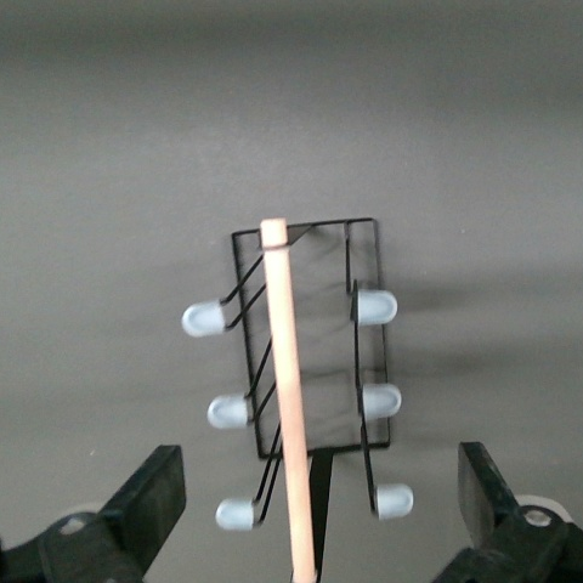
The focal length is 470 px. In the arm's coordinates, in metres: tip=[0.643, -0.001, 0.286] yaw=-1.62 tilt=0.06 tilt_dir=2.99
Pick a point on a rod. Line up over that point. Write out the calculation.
Rod: at (284, 390)
Going straight down, the gripper lands at: (343, 316)
Gap right in the image ~ -0.027 m
Gap up in the image ~ -0.002 m
Image right, in the arm's axes = (cos(yaw), sin(yaw)) = (cos(-1.62), sin(-1.62)) = (-0.049, -0.999)
Image up, in the arm's axes = (-sin(yaw), cos(yaw)) = (0.999, -0.049)
Move = gap right * image right + gap up * image up = -0.027 * (-0.049, -0.999) + (-0.002) * (0.999, -0.049) = (-0.001, 0.027) m
Target = tip + move = (0.643, -0.001) + (-0.001, 0.027) = (0.642, 0.026) m
Length of the move = sqrt((-0.001)**2 + 0.027**2) = 0.027 m
Lined up to begin with (within 0.02 m)? 0.027 >= 0.02, so no
